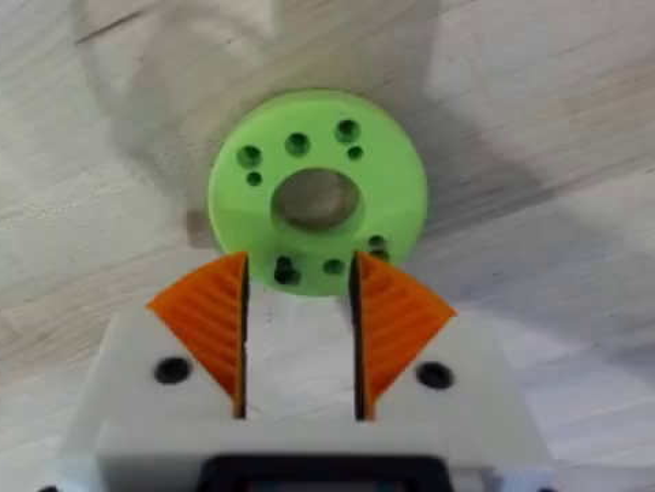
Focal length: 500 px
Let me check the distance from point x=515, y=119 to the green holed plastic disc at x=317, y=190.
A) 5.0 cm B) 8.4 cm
B

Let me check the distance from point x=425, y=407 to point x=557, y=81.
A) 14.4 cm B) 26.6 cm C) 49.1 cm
A

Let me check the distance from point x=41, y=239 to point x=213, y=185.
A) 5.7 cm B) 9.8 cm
B

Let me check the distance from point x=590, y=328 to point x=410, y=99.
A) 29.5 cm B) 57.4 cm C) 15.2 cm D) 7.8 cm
C

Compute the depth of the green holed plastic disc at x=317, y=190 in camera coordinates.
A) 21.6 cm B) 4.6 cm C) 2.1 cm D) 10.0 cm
A

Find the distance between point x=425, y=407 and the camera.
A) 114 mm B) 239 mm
A

